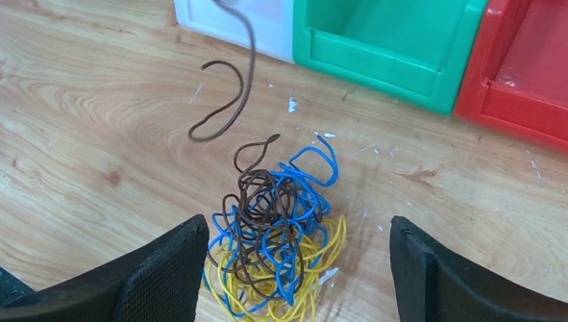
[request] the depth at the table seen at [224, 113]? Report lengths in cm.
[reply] approx. 35.3 cm
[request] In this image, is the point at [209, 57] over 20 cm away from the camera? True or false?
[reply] true
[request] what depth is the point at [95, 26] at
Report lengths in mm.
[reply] approx. 452 mm
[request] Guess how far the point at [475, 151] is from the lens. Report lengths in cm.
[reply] approx. 26.6 cm
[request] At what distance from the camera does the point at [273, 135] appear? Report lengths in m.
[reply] approx. 0.327 m
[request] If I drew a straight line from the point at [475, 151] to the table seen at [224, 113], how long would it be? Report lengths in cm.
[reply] approx. 20.0 cm
